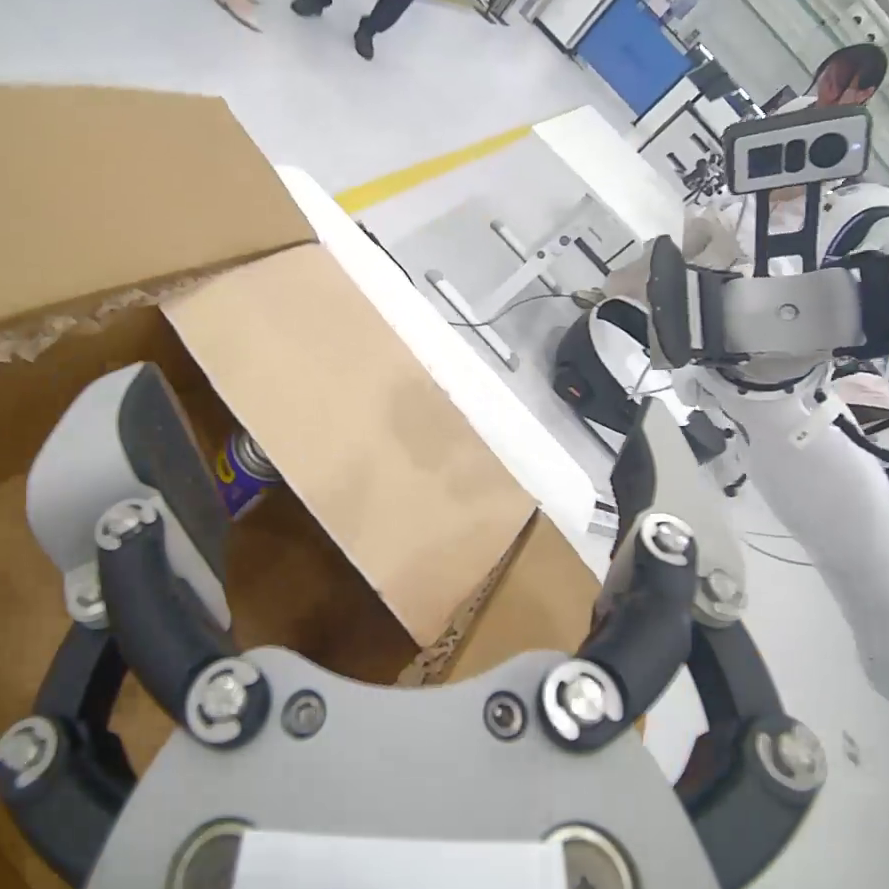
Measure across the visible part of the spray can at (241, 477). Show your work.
Real size ~ 4.0 cm
Opposite edges: (220, 450), (259, 500)
Size in pixels = sqrt((259 - 220)**2 + (500 - 450)**2) = 63 px
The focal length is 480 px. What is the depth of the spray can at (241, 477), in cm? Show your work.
Depth = focal length * real size / size in pixels = 480 * 4.0 / 63 = 30.5 cm
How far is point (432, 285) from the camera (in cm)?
182.1
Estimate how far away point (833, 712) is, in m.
1.987
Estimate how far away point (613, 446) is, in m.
1.883
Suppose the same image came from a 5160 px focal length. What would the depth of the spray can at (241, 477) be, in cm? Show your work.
Depth = focal length * real size / size in pixels = 5160 * 4.0 / 63 = 327.6 cm
